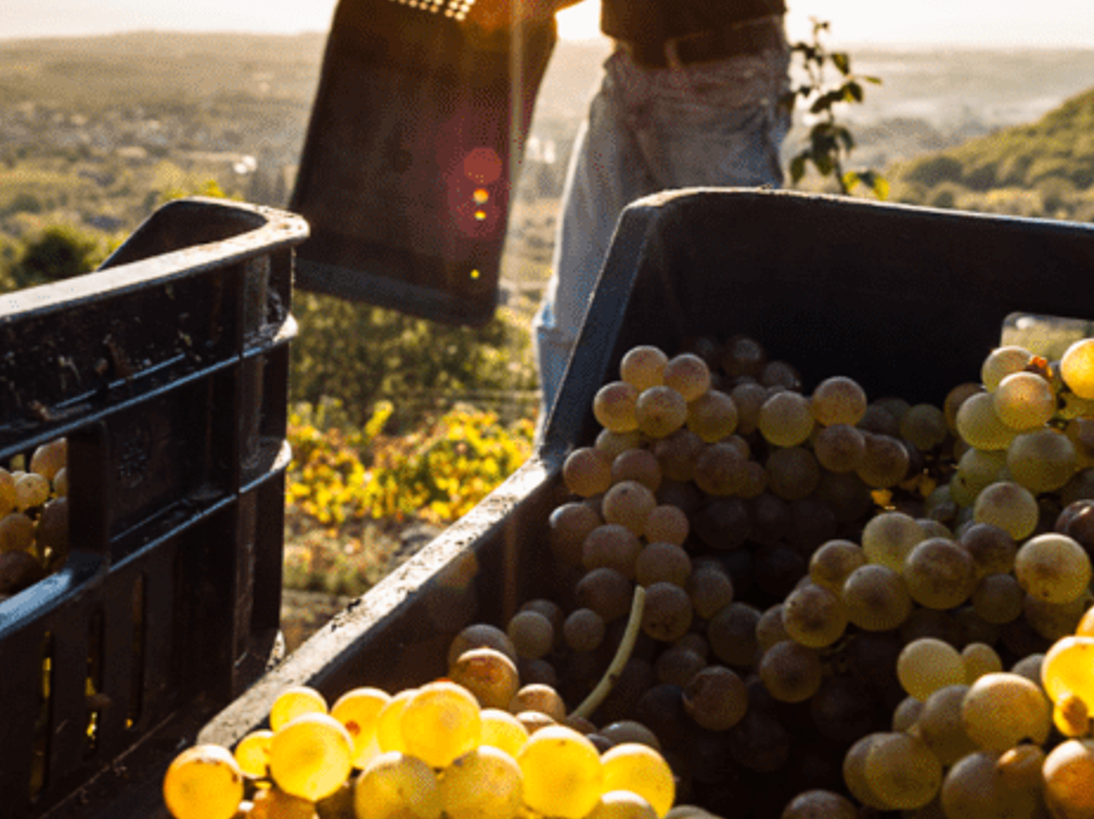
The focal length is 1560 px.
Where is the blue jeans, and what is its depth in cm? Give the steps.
Location: (654, 159)
Opposite edges: (533, 339), (780, 43)
Apparent size = √((780 − 533)² + (339 − 43)²) = 386 px
True size ≈ 60.9 cm
Distance from the camera = focal length × true size / apparent size = 1560 × 60.9 / 386 = 246.1 cm
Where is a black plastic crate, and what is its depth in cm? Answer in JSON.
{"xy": [415, 145], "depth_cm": 250.5}
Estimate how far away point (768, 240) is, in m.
1.45
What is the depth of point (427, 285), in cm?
252.5
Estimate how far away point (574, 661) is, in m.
1.09
